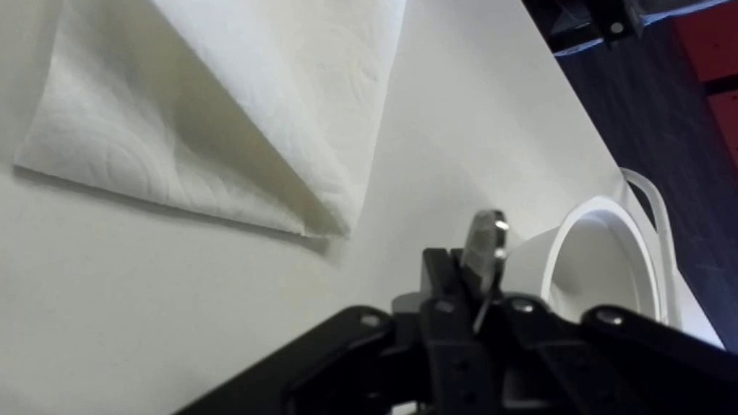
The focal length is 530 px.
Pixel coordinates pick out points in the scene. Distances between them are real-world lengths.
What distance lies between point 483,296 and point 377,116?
13.7 centimetres

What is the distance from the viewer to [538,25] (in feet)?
1.58

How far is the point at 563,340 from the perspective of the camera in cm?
10.7

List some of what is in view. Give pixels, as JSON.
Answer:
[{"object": "white bowl", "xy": [529, 261]}]

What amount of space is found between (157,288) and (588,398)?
0.15m

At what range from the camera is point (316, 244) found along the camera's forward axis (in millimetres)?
241

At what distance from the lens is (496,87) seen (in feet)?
1.16

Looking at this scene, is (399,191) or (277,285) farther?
(399,191)

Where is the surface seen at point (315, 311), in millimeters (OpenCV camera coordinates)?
(-24, 47, 237)

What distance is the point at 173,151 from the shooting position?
0.19 metres

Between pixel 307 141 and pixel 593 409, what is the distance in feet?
0.49

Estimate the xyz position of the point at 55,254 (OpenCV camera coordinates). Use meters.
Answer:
(-0.102, 0.015, 0.169)

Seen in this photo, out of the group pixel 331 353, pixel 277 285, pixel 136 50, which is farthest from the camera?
pixel 277 285

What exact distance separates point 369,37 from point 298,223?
96 millimetres

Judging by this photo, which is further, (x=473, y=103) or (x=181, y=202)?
(x=473, y=103)

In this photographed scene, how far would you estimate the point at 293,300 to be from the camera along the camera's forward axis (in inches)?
9.04

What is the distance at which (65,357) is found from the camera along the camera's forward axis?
16.8cm

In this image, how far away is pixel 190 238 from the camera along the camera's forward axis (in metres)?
0.20
